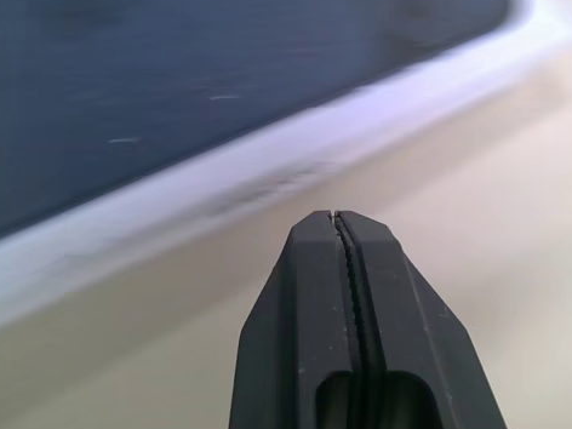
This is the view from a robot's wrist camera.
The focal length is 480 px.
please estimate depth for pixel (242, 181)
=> 0.090 m.
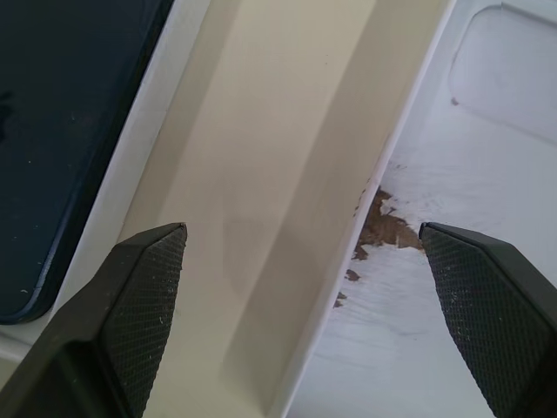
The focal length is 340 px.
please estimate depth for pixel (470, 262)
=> 0.078 m.
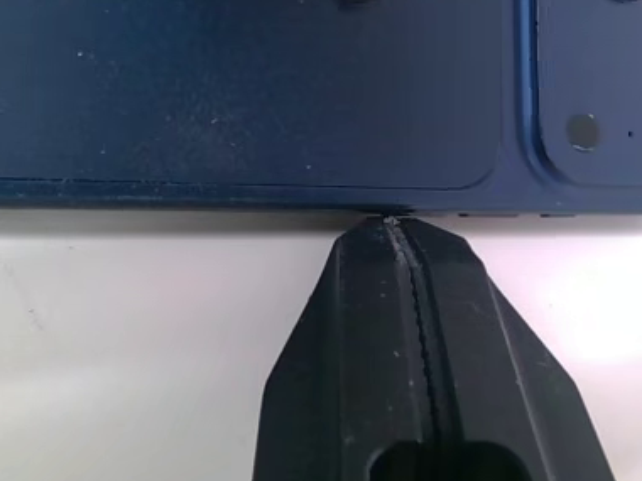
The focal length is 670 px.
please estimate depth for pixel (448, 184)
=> 0.099 m.
